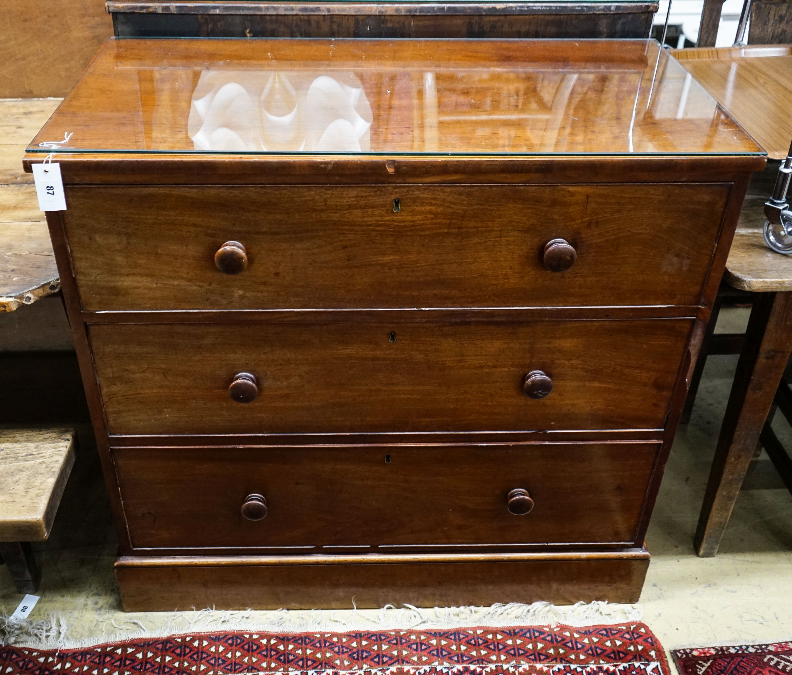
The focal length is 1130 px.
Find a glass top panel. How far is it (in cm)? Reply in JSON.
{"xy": [389, 100], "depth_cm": 166.7}
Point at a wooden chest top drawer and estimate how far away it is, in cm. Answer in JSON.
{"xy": [390, 246], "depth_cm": 162.4}
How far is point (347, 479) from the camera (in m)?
1.877
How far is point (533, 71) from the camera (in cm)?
178.0
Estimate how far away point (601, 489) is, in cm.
190.2
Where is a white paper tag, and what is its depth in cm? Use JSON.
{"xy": [49, 187], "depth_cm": 153.2}
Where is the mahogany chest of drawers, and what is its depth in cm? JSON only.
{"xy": [386, 311], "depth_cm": 168.3}
